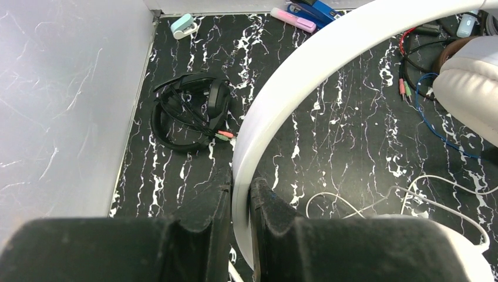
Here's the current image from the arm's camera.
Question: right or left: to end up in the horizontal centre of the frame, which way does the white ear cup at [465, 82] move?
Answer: left

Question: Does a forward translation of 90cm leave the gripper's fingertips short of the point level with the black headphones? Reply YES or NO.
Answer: NO

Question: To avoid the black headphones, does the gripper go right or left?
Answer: right

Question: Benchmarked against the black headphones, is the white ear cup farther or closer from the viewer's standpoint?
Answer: closer

